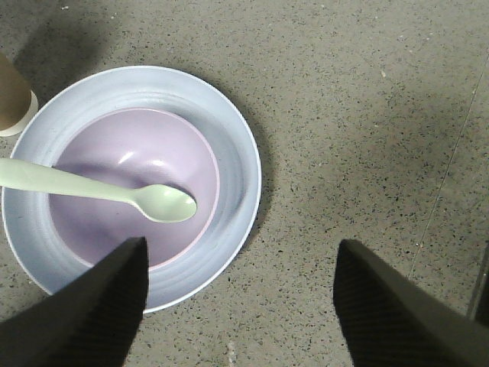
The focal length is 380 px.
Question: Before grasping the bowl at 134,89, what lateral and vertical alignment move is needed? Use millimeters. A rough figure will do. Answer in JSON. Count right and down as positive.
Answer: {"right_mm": -106, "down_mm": -10}

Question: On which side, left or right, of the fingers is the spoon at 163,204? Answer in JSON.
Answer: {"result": "left"}

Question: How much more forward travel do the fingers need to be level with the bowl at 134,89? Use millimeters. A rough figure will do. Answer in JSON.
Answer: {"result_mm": 280}

